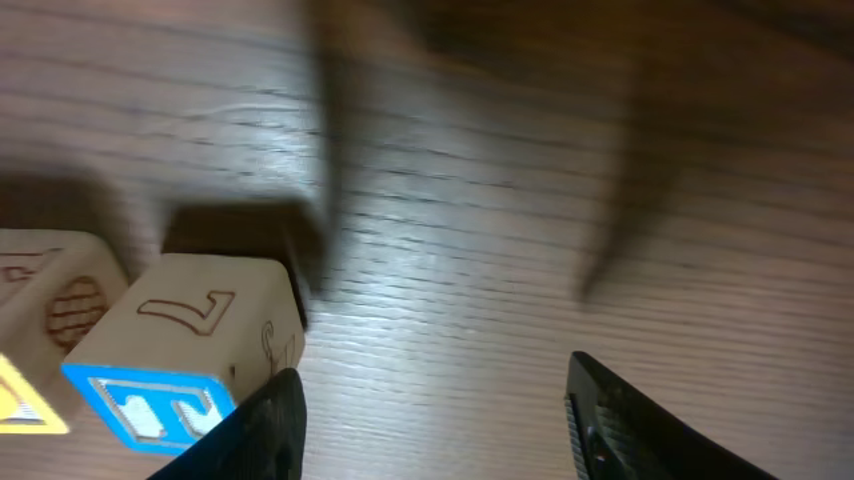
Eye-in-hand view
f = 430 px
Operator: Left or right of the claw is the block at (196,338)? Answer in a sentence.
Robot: I'd say left.
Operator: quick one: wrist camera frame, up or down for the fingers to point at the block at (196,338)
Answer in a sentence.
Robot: Move the hand up.
